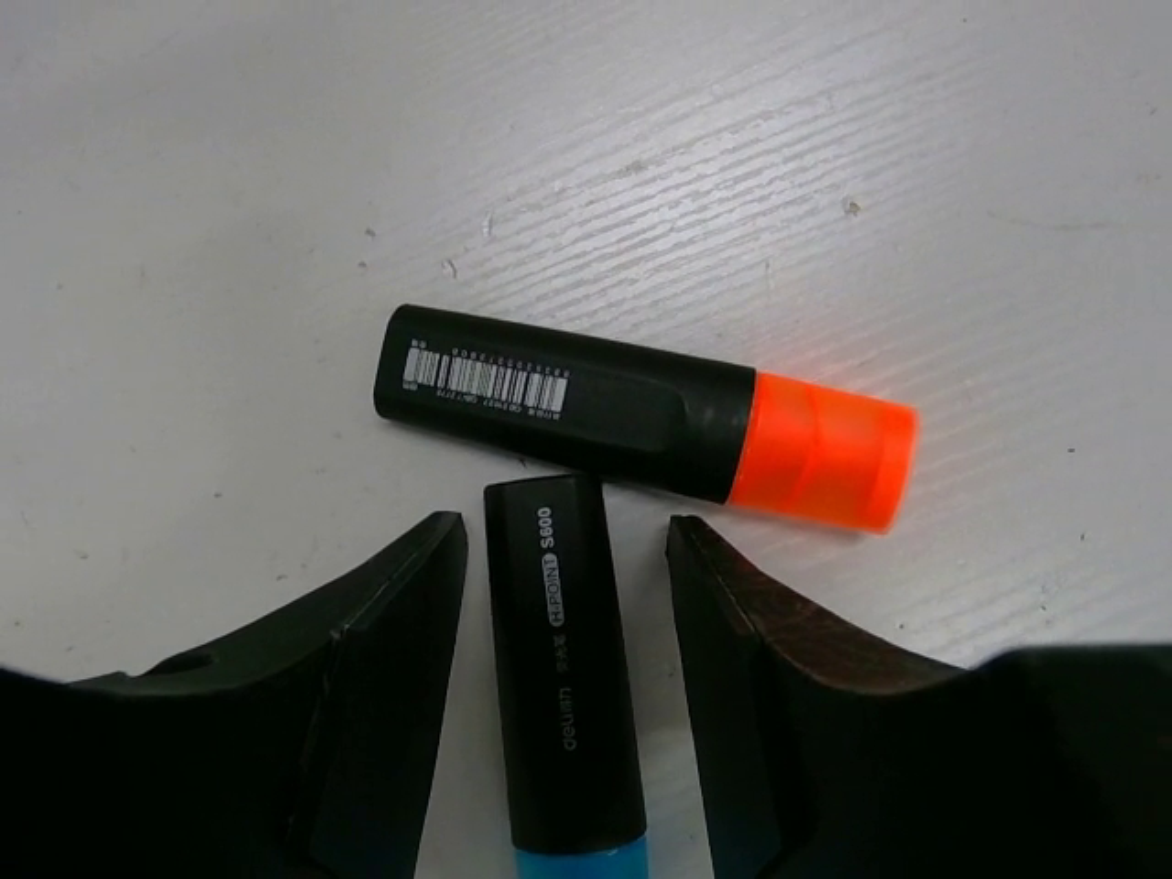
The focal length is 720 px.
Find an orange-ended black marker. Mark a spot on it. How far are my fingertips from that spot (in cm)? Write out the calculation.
Where the fingertips would meet: pixel (562, 528), depth ~ 14.9 cm
Orange-ended black marker: pixel (689, 425), depth ~ 13.5 cm
Forward = object depth - fingertip depth = 13.5 - 14.9 = -1.4 cm
Right of the fingertips ~ 2.4 cm
Down from the fingertips ~ -2.1 cm
Distance = sqrt(forward**2 + right**2 + down**2) = sqrt((-1.4)**2 + 2.4**2 + (-2.1)**2) = 3.5 cm
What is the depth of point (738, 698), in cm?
7.8
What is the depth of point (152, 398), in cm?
15.5
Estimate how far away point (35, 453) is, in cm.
15.7
